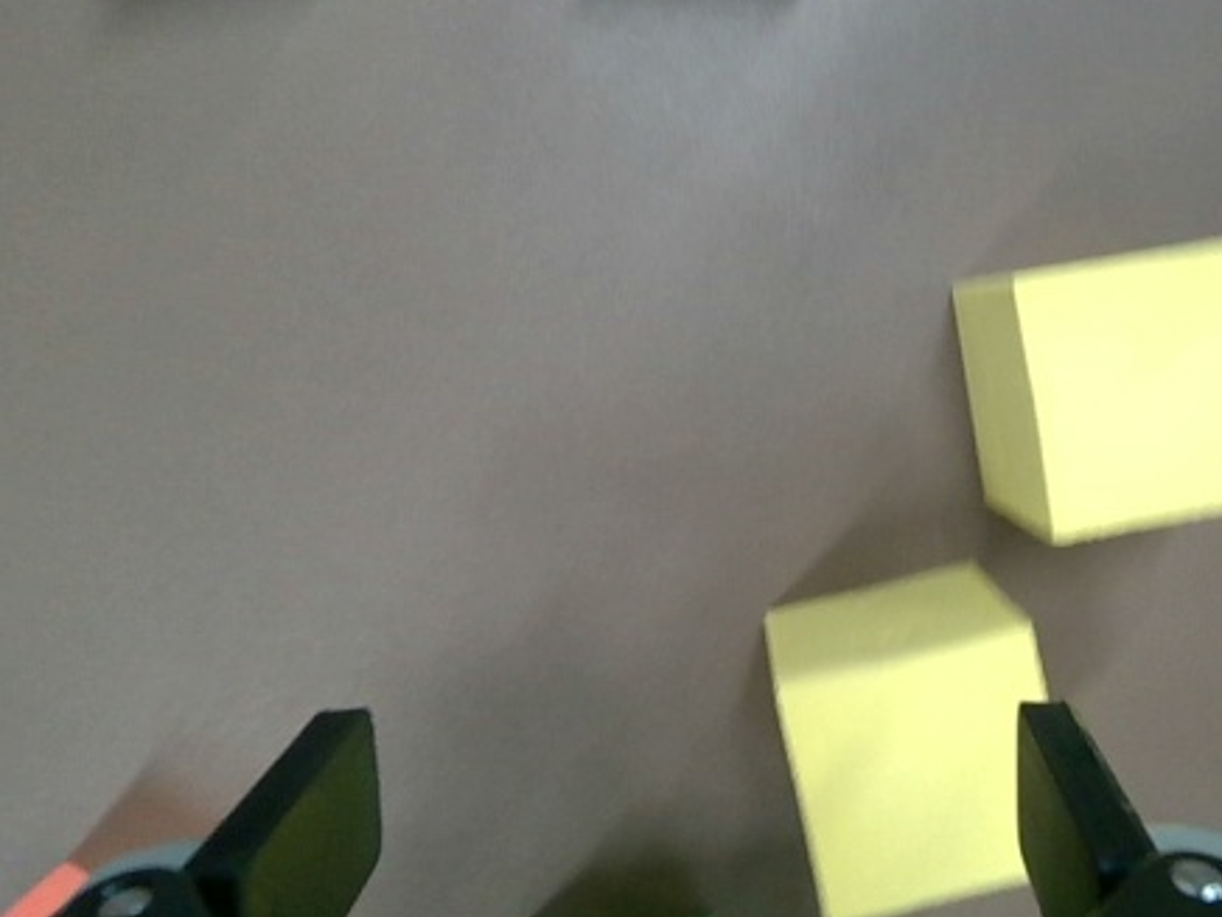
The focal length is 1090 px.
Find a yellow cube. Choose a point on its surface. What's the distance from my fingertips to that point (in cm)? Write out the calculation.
Where the fingertips would meet: at (697, 722), depth ≈ 16.4 cm
Yellow cube: at (903, 680), depth ≈ 25.4 cm
Forward = object depth − fingertip depth = 25.4 − 16.4 = 9.0 cm
Right of the fingertips ≈ 4.3 cm
Down from the fingertips ≈ 2.3 cm
Total distance = √(forward² + right² + down²) = √(9.0² + 4.3² + 2.3²) = 10.2 cm
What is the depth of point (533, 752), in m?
0.310
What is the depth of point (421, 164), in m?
0.303
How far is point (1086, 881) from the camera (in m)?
0.115
